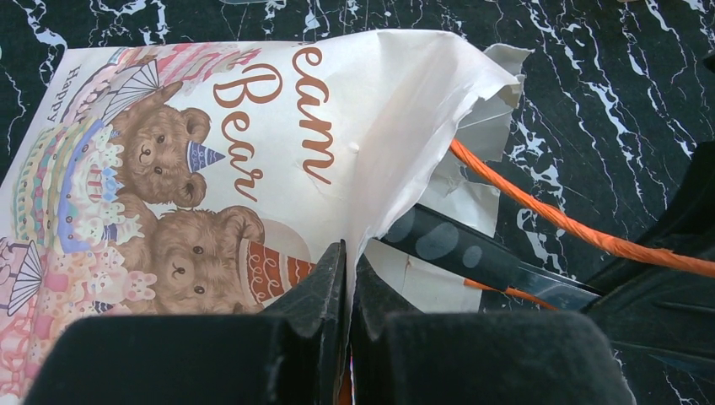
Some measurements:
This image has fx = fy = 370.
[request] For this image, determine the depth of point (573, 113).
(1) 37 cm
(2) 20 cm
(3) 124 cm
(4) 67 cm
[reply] (1)
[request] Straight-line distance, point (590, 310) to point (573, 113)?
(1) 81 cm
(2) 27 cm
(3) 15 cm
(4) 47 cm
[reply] (2)
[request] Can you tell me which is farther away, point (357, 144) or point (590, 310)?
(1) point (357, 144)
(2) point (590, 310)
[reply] (2)
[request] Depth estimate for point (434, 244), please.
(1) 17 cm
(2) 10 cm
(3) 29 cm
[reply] (1)
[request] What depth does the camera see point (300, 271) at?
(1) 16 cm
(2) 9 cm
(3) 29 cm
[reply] (1)
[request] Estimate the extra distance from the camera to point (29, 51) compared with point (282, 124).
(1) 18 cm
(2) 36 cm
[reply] (1)
